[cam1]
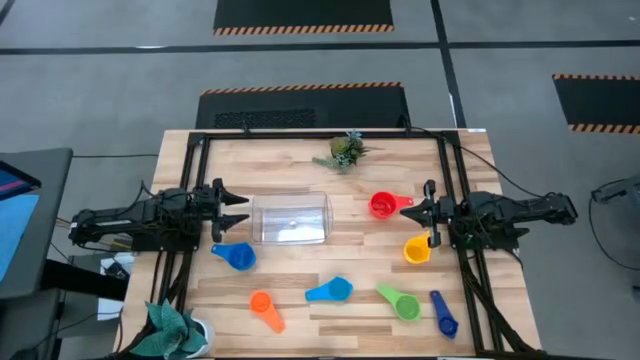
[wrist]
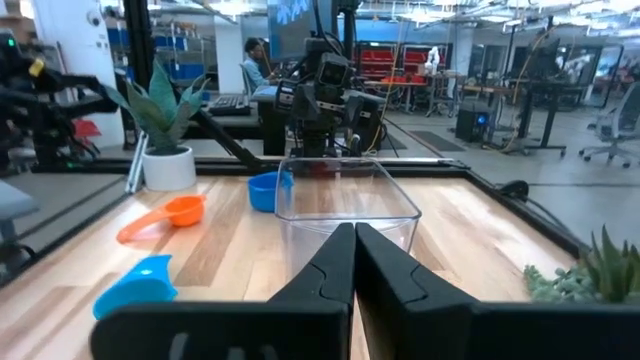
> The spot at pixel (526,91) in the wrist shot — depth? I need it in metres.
4.25
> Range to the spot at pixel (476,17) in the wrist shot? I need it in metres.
4.24
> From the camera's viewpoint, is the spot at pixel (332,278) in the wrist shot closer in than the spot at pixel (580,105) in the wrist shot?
Yes.
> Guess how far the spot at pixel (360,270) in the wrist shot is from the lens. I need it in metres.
0.09
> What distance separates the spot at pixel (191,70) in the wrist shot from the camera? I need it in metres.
4.36
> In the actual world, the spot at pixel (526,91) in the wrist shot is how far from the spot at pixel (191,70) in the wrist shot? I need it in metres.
4.48
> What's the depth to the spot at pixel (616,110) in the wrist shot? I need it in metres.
3.93
